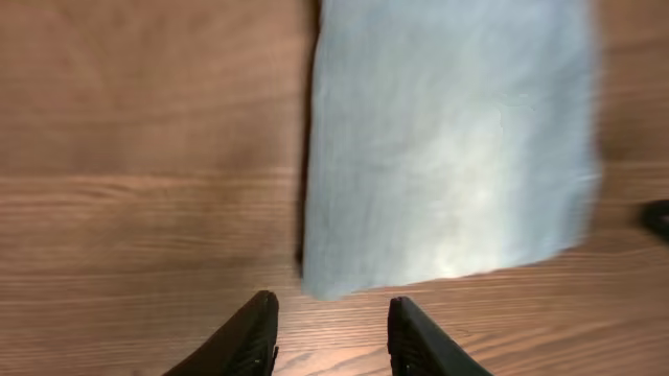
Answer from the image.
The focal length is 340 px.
<question>10 centimetres forward along the gripper axis — would that still leave it short of the cloth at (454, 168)? (yes/no)</question>
<answer>yes</answer>
<question>Say whether the cloth is left of the gripper. (yes/no)</question>
<answer>no</answer>
